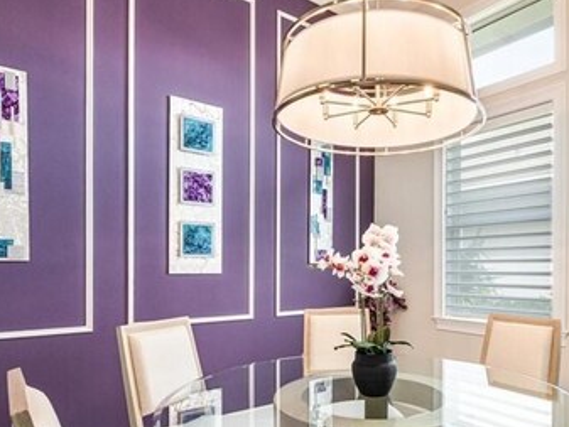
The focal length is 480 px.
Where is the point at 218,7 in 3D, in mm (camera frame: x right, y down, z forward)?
(-407, -1348, 3474)

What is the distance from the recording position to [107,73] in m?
3.02

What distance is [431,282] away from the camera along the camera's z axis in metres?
3.69

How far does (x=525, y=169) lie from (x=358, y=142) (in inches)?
64.3

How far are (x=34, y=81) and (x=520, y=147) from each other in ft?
9.54

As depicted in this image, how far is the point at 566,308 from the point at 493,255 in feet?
2.17

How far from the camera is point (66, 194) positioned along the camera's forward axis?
2.80 meters

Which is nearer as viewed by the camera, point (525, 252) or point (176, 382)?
point (176, 382)

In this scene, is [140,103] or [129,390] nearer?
[129,390]

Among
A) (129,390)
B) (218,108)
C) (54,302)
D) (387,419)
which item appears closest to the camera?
(387,419)

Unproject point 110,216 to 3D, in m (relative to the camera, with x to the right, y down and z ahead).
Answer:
(-0.98, 0.04, 2.94)

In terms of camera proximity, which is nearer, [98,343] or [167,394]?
[167,394]

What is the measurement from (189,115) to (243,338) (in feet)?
5.00

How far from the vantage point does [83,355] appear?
2.78 meters

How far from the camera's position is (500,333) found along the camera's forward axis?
2343 mm

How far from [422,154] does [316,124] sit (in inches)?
80.0

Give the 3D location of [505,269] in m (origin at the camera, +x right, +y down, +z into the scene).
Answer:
(1.55, 0.39, 3.17)

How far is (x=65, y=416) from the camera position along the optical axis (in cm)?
271

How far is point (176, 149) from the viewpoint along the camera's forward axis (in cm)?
320

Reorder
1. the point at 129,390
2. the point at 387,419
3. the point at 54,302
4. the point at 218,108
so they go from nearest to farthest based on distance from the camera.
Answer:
the point at 387,419 < the point at 129,390 < the point at 54,302 < the point at 218,108

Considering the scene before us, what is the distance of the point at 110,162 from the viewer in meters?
2.97

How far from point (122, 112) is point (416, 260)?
2376mm

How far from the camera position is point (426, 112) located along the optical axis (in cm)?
192
